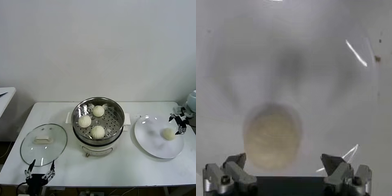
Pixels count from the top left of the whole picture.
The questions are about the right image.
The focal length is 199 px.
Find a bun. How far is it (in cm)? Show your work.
Pixel: (273, 135)
Endpoints: (255, 116), (289, 164)
Size in the image = √((289 - 255)² + (164 - 116)²) = 59 px
True size ≈ 9.1 cm
Distance = focal length · true size / size in the image = 199 · 9.1 / 59 = 30.7 cm
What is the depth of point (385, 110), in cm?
33.0
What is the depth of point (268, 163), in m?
0.298
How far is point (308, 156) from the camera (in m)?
0.308
